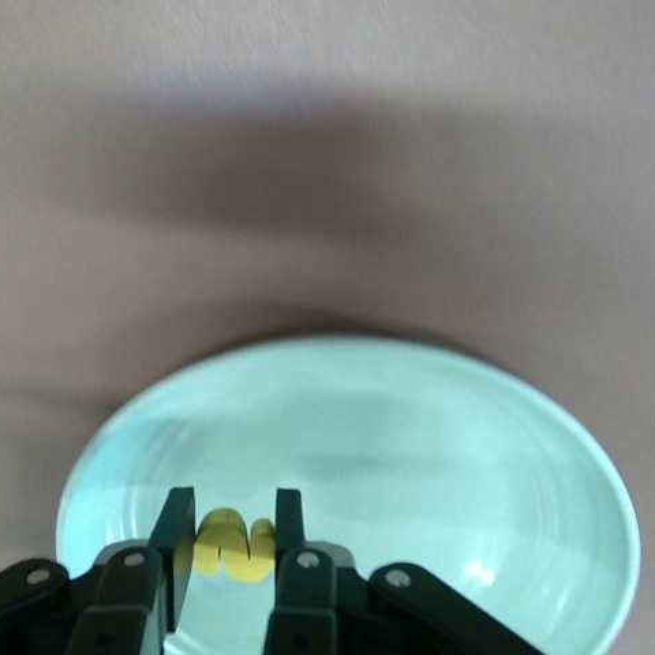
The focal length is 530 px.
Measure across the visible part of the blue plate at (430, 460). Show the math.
Actual span ≈ 16.7 cm
Edges: (97, 434), (636, 524)
Span in the image = √((636 - 97)² + (524 - 434)²) = 546 px
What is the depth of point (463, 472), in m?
0.184
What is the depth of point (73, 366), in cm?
18.1
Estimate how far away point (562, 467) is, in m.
0.169
